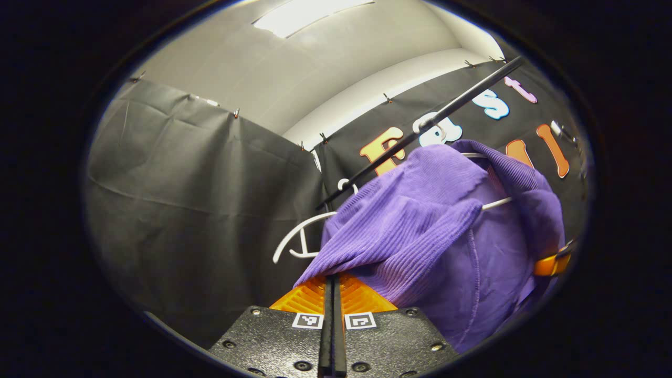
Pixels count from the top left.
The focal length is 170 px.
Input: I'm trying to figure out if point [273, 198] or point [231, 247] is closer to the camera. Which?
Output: Point [231, 247], by the look of it.
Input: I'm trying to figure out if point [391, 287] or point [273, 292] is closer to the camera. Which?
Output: Point [391, 287], by the look of it.
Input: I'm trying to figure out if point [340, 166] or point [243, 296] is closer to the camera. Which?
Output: Point [243, 296], by the look of it.
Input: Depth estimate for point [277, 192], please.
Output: 76.7 cm or so.
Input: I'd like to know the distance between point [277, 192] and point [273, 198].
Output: Around 5.1 cm, point to point.
